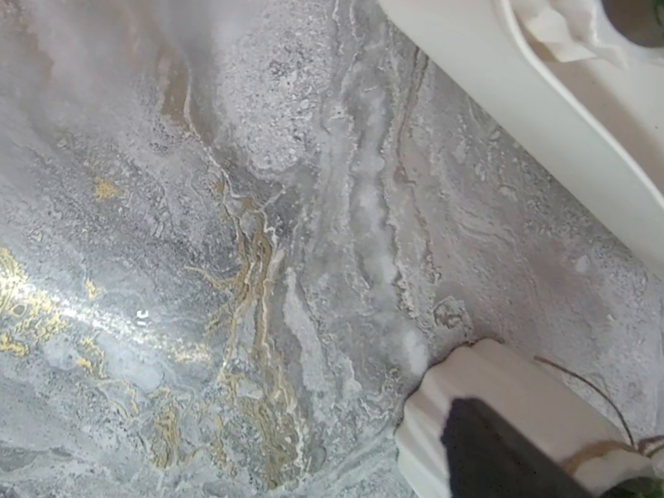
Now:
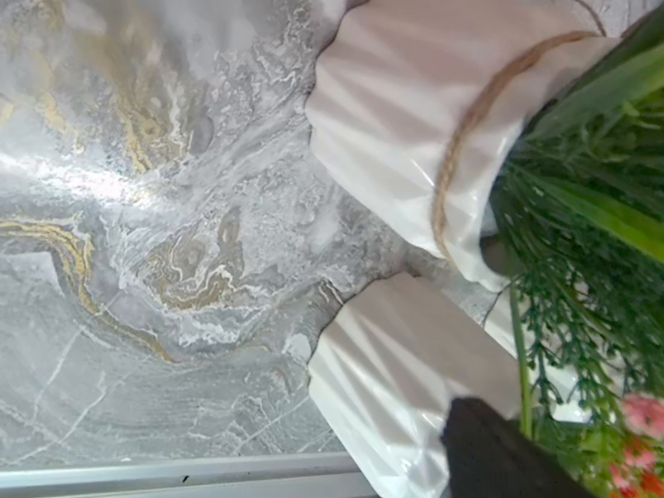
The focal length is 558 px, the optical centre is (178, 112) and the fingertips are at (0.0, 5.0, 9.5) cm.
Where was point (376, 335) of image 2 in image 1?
out of view
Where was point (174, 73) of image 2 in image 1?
[303, 419]
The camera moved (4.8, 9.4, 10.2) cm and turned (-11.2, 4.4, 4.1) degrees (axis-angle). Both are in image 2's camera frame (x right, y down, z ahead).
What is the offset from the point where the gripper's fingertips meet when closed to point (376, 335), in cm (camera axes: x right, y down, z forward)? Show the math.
Match in image 1: out of view, so can't triangulate
Estimated depth ≈ 27.5 cm
Right of the camera ≈ 9.8 cm
Down from the camera ≈ 10.3 cm
From the fingertips = (right, down, depth) − fingertips = (9.8, 10.3, 27.5) − (0.0, 5.0, 9.5) = (9.8, 5.3, 18.0) cm
Would the fingertips close on that exact spot? no
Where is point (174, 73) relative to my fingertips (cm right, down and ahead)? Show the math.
Match in image 1: (303, 419)
Lens distortion: small, but non-square pixels can throw off triangulation
Estimated depth ≈ 19.8 cm
Right of the camera = (x − centre x) × depth ÷ focal length = (174 − 178) × 19.8 ÷ 558 = -0.1 cm
Down from the camera = (y − centre y) × depth ÷ focal length = (73 − 112) × 19.8 ÷ 558 = -1.4 cm
From the fingertips = (right, down, depth) − fingertips = (-0.1, -1.4, 19.8) − (0.0, 5.0, 9.5) = (-0.1, -6.4, 10.3) cm
Would the fingertips close on that exact spot? no
